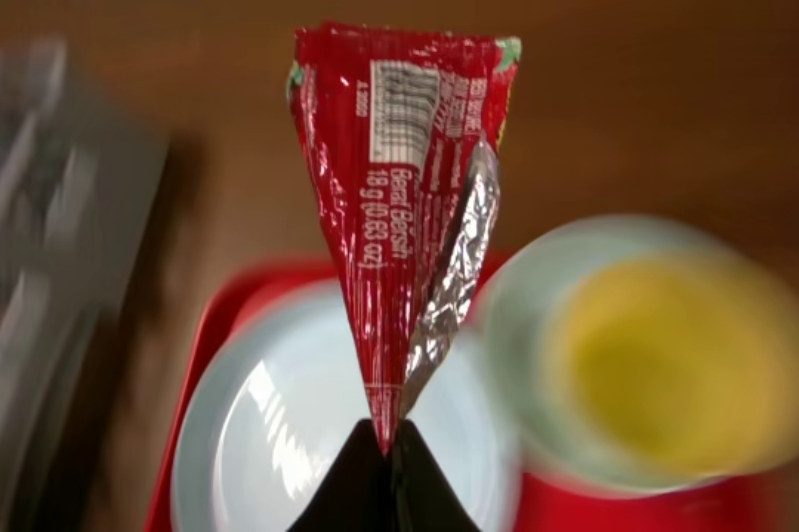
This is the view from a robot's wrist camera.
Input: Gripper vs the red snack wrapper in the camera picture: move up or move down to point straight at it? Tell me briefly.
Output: Should be up.
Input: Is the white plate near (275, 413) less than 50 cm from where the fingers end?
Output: Yes
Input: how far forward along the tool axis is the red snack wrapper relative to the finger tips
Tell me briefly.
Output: Around 3.1 cm forward.
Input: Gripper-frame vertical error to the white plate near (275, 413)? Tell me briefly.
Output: You'd move 12.1 cm down.
